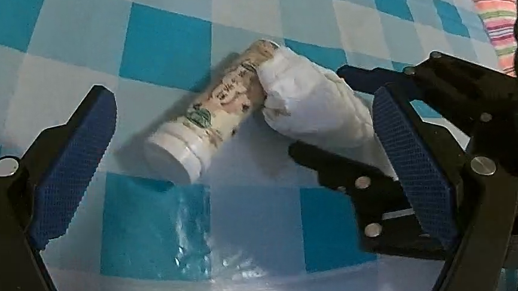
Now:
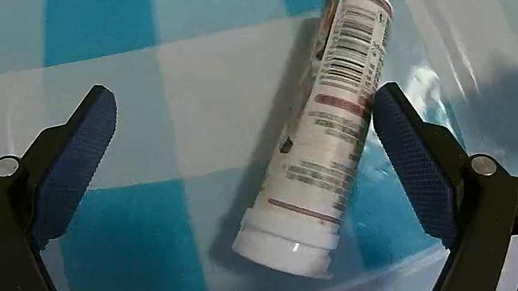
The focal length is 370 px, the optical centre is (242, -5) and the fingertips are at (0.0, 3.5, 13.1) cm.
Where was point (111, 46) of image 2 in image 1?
[168, 81]
